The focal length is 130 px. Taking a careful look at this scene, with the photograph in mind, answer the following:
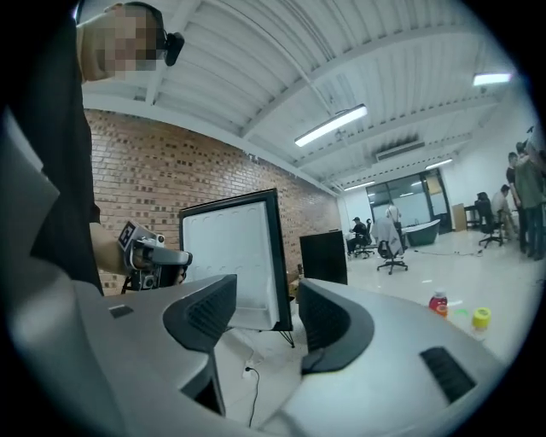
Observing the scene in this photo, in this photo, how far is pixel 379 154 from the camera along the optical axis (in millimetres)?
2676

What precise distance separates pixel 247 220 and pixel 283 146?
9.062 ft

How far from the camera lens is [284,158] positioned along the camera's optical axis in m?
3.071

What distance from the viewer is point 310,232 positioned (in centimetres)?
308.9

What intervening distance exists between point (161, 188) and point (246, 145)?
1521 mm

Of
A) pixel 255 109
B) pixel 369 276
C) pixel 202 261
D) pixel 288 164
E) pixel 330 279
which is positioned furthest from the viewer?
pixel 288 164

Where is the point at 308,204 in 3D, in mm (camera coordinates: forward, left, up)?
(3320, -1016, 234)

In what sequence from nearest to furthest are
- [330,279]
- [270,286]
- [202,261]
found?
[270,286] → [202,261] → [330,279]

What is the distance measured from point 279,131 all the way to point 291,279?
9.219ft

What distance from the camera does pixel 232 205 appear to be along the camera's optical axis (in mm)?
430

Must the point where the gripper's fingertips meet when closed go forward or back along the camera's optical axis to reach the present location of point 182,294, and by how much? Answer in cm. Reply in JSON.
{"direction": "back", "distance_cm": 5.3}

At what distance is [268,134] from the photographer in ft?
7.411

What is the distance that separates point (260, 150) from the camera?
2292 mm

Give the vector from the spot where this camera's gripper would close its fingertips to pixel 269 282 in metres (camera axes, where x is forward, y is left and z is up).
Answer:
(0.255, -0.004, -0.157)

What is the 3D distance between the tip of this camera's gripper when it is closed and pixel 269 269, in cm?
28.7

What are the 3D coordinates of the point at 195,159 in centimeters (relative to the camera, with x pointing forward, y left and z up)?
(136.2, 90.5, 65.6)

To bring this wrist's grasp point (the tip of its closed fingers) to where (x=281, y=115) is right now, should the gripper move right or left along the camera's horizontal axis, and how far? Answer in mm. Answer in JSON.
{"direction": "right", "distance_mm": 203}

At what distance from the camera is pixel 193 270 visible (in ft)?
1.407

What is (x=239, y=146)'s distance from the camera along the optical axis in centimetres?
191.7

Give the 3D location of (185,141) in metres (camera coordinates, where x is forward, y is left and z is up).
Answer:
(1.282, 1.040, 0.884)

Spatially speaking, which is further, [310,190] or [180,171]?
[310,190]

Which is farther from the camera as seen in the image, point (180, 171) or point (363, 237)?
point (363, 237)

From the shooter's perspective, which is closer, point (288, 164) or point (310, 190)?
point (288, 164)

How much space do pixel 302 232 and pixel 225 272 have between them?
8.443 feet

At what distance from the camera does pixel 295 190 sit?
9.707 feet

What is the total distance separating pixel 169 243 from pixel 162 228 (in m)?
0.161

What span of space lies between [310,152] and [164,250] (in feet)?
11.235
